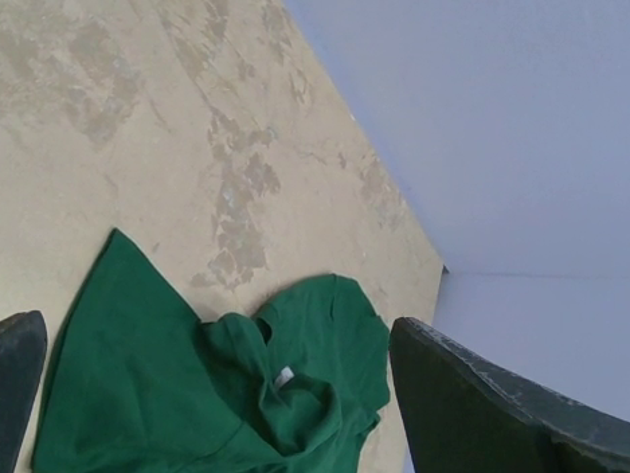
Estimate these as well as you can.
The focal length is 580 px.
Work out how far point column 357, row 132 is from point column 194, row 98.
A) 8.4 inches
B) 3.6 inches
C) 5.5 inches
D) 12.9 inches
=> D)
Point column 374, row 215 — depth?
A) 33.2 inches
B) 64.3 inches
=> A)
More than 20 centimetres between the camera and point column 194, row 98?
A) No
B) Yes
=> B)
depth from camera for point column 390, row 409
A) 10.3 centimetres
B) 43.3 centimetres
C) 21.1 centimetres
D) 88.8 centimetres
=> D)
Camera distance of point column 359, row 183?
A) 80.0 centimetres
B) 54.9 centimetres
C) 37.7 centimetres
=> A)
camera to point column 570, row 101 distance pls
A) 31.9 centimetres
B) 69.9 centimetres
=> B)
